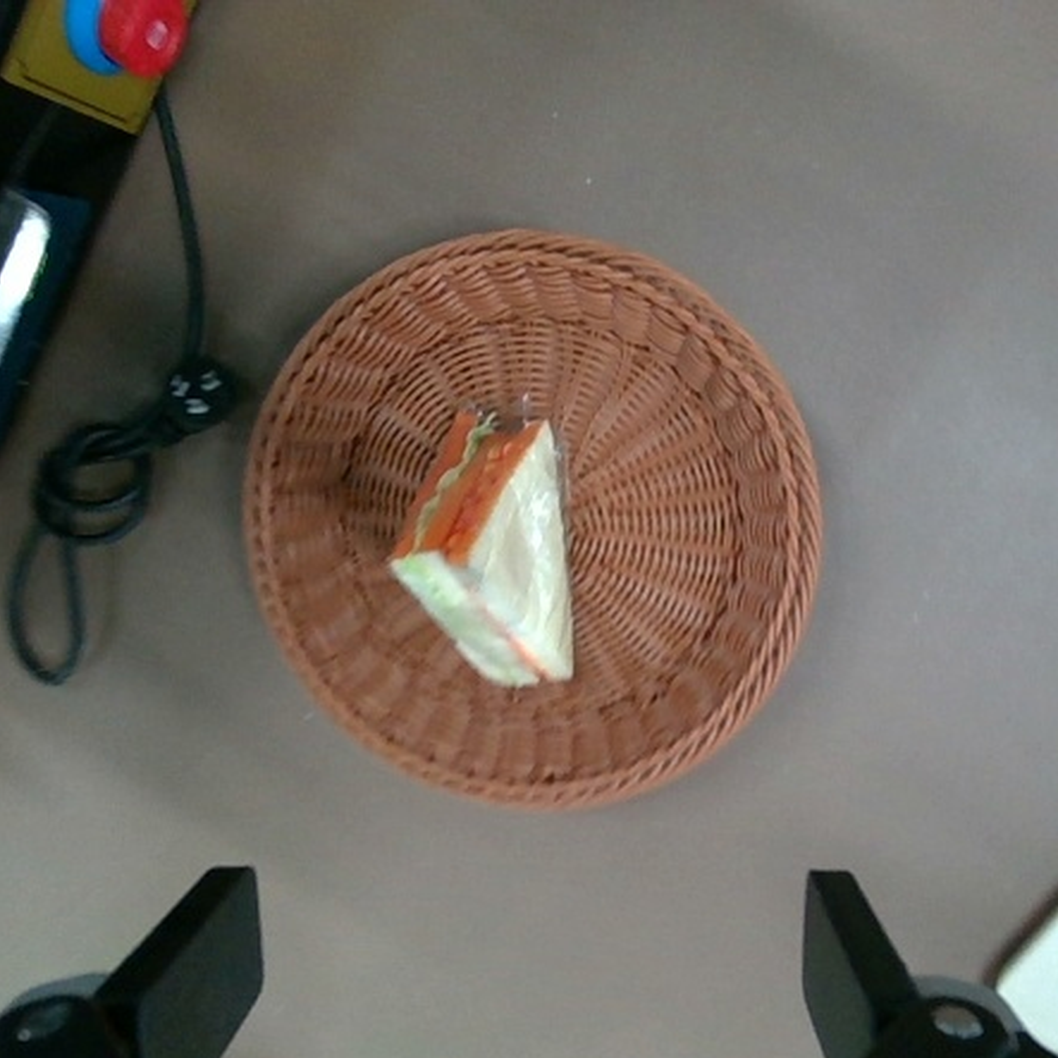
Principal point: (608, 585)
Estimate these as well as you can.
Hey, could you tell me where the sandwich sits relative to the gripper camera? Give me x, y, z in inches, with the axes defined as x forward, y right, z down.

(15.5, -2.0, -0.6)

